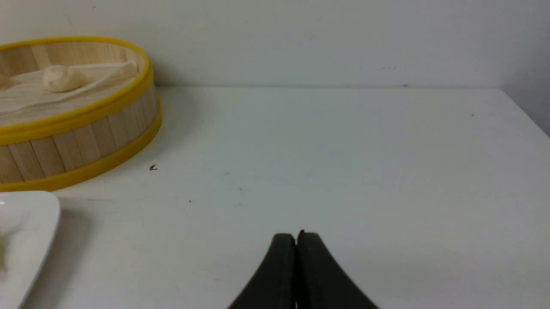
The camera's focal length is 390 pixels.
the cream-white dumpling at [62, 78] width (real) ... 1.3 inches
estimated depth of the basket at [85, 137] ... 15.1 inches
the cream-white dumpling at [62, 78] z-depth ... 19.7 inches
